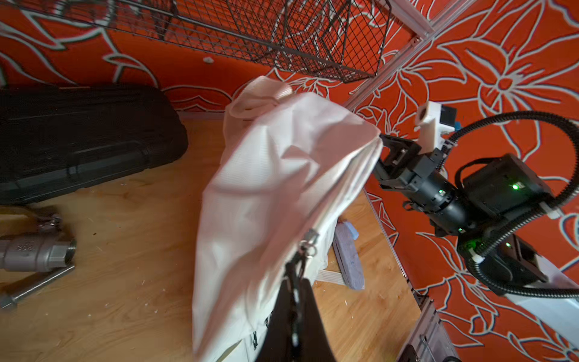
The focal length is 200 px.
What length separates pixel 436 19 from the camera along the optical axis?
58.0cm

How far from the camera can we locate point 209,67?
431mm

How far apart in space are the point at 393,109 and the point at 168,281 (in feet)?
2.590

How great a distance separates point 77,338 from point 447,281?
0.917 meters

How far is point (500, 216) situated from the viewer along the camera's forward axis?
0.256 m

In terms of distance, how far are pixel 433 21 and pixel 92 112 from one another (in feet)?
2.730

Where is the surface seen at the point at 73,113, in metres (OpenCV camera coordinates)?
(-0.331, -0.084, 0.303)

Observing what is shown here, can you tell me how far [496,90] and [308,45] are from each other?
0.513 m

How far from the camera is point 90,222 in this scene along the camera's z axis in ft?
1.040

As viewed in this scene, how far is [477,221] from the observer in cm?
28.4

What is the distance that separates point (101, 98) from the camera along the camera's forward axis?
13.10 inches

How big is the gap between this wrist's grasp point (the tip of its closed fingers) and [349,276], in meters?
0.497

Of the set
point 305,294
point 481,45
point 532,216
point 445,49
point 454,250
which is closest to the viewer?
point 305,294

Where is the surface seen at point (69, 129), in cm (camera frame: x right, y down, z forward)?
(-32.5, -6.0, 29.2)

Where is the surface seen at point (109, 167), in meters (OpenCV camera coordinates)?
(-0.286, -0.009, 0.312)

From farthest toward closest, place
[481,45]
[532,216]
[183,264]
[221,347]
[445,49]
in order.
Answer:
[445,49] > [481,45] > [183,264] > [532,216] > [221,347]

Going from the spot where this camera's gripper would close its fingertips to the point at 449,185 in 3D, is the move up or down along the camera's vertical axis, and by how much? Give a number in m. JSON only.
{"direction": "up", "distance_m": 0.036}

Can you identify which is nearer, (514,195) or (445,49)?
(514,195)

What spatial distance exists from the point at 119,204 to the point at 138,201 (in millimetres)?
26

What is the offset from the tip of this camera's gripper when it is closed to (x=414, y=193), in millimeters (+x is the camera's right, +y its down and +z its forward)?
(175, -25, 199)

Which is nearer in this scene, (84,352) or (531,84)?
(84,352)

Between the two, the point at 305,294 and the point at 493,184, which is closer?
the point at 305,294

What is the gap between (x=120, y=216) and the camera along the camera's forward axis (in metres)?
0.340

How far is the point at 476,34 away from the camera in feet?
1.793

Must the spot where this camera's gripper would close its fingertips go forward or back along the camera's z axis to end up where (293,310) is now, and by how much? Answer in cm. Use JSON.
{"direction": "back", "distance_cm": 2.2}

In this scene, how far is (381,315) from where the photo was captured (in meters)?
0.571

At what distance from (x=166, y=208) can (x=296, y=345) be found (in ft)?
1.318
